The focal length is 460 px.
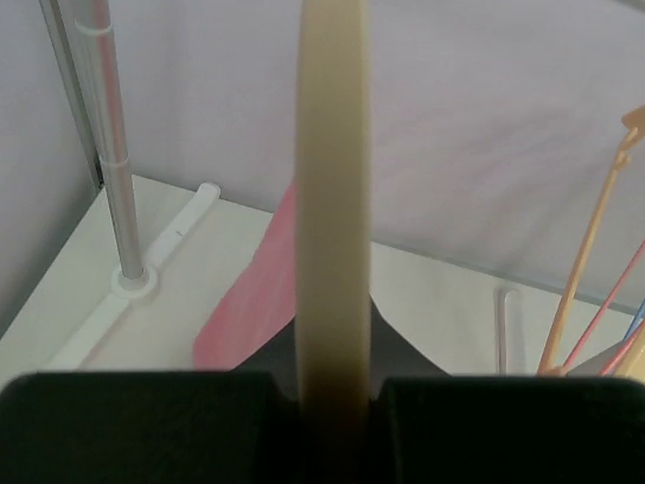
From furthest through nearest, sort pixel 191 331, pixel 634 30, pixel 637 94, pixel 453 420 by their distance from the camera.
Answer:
pixel 191 331, pixel 637 94, pixel 634 30, pixel 453 420

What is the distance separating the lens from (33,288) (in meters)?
0.609

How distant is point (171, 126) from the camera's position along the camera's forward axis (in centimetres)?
63.4

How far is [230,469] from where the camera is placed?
31 mm

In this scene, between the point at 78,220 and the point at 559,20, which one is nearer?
the point at 559,20

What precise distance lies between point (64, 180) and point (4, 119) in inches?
6.45

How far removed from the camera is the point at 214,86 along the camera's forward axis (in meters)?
0.567

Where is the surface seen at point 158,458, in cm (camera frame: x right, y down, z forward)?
(-1.1, 1.4, 3.1)

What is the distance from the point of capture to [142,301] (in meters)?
0.594

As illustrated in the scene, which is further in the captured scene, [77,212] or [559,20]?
[77,212]

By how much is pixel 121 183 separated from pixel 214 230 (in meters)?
0.268

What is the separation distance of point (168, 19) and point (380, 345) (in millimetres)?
524

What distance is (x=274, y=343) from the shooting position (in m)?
0.095

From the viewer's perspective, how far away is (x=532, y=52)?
45.7 cm

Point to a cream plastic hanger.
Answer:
[332, 184]

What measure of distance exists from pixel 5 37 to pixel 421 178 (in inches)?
18.88

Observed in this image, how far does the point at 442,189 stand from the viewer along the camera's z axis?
2.068 ft

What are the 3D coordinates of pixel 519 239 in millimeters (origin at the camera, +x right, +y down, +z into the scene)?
(298, -4, 683)
